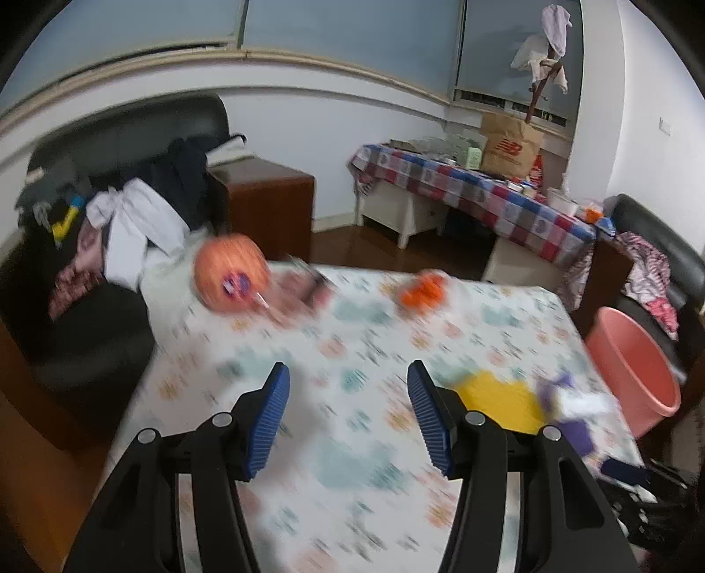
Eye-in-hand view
camera range gap the point at <535, 281> over the point at <125, 330> (cm): 62.7
camera range gap the point at <393, 257> over the point at <309, 446> (cm): 126.2
camera range gap the point at <309, 447> over the point at <286, 482> (cm): 2.3
the point at <535, 135> depth value (cm): 99.0
Euclidean distance the point at <309, 447> to the point at <393, 257> (cm): 133.0
Euclidean the point at <125, 330>–the point at <286, 482> (cm): 43.9
the point at <309, 446> / the point at <535, 281> distance (cm): 119.7
